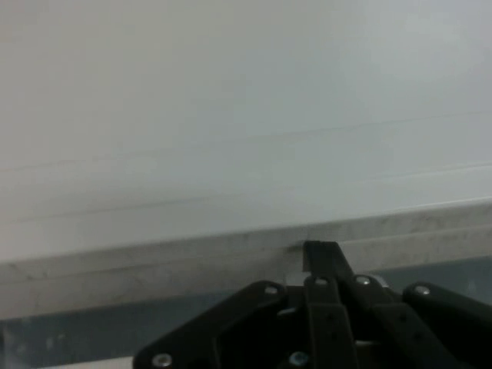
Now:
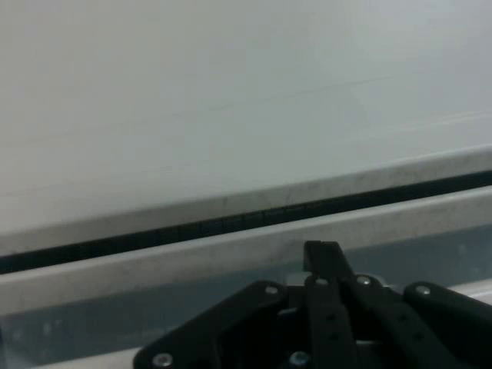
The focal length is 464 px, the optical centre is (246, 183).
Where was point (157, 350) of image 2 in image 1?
on the gripper
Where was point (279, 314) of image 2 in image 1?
moved
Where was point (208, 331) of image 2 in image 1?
on the gripper
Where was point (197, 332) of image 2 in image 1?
on the gripper
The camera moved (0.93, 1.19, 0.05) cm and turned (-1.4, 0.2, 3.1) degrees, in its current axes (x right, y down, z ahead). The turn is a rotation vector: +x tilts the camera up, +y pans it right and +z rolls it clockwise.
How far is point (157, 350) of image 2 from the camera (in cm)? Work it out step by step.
In image 1: it moves with the camera, so can't triangulate
Estimated depth ≈ 10.6 cm
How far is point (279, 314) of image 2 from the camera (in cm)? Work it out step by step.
In image 1: it moved, so can't triangulate
Estimated depth ≈ 12.9 cm
